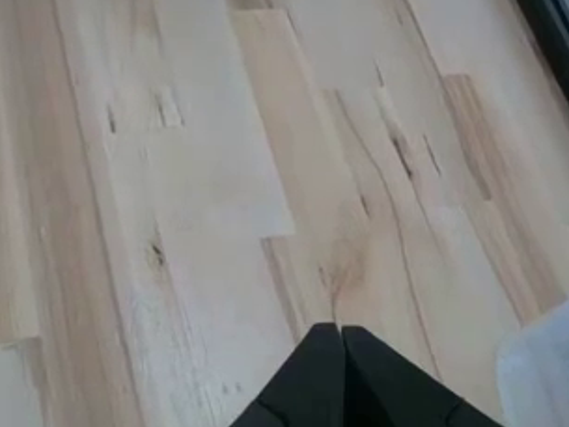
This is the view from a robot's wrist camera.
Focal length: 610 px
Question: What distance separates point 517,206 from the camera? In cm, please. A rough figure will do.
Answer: It's 37cm away.

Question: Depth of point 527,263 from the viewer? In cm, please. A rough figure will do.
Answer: Approximately 36cm.

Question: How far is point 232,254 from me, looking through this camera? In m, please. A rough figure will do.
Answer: It's roughly 0.31m from the lens.

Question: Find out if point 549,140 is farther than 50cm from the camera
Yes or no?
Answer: No

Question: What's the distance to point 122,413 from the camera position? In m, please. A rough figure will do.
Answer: The depth is 0.26m.

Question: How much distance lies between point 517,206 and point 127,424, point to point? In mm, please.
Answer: My estimate is 259mm.

